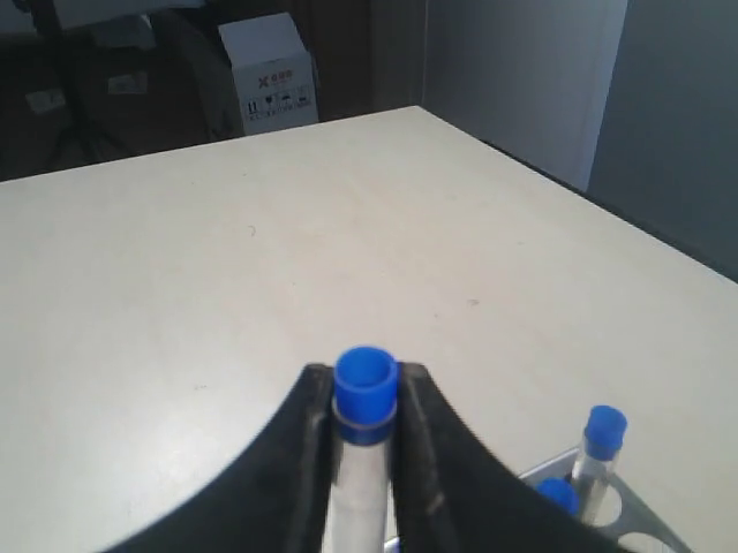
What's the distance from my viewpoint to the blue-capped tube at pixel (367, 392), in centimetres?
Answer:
~9.9 cm
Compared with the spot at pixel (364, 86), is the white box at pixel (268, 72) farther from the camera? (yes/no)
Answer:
No
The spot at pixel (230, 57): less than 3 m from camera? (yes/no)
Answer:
Yes
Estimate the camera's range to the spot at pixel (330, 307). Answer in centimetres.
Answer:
~43.0 cm
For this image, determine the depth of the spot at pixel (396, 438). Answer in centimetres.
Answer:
~10.6 cm
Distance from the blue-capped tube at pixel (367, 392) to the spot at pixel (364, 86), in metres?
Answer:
~1.723 m
